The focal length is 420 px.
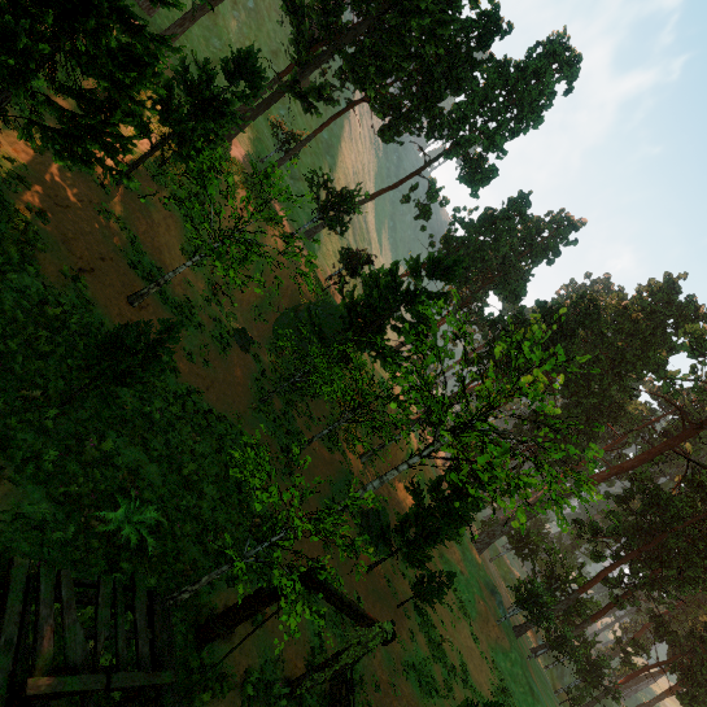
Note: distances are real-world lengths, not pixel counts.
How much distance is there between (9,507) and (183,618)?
4657mm

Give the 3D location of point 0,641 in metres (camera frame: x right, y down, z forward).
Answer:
(-4.42, 3.63, 5.34)

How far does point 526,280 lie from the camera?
183 ft

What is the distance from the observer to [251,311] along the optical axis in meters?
29.3

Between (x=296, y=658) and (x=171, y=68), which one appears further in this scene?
(x=171, y=68)

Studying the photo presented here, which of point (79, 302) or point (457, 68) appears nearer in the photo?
point (79, 302)

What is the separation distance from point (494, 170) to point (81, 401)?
40274 mm

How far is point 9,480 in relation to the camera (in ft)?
27.1

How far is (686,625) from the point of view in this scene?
59585 mm

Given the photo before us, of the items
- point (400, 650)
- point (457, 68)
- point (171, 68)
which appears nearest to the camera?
point (171, 68)

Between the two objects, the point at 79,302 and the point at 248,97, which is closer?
the point at 79,302

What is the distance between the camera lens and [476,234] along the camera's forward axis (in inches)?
1844

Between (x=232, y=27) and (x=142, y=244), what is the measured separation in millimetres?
40677

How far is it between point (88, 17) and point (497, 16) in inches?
1495

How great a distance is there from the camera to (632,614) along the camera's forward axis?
75.0 meters

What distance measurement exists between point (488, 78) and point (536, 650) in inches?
2296

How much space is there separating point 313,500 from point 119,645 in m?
14.6

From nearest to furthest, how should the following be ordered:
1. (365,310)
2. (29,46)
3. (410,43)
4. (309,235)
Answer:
(29,46), (365,310), (410,43), (309,235)

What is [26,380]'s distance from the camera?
10102mm

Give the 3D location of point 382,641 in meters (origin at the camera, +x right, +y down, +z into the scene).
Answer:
(0.80, 7.88, 11.19)

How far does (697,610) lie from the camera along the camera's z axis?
185 feet

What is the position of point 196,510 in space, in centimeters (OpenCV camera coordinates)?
(-473, 477, 1270)

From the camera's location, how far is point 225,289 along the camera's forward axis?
89.6 feet
